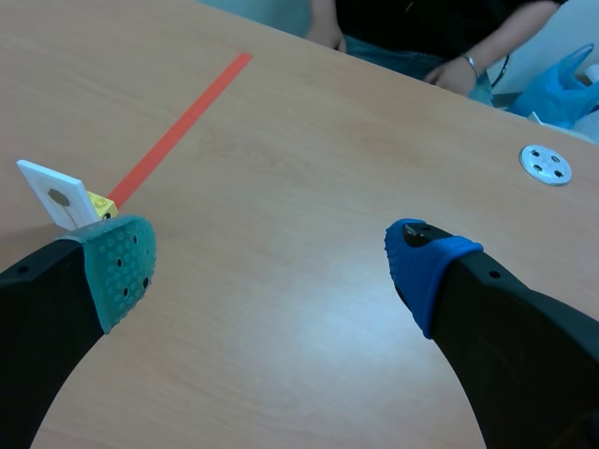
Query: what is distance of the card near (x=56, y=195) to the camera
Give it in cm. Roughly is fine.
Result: 31
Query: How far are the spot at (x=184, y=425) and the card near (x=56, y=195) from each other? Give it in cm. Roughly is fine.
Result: 22
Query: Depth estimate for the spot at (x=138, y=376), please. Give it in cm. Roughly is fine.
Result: 29
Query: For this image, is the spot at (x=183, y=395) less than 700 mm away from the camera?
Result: yes
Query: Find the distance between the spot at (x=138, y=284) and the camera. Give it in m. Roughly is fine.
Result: 0.13
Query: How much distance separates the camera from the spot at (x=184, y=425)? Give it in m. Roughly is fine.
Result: 0.28
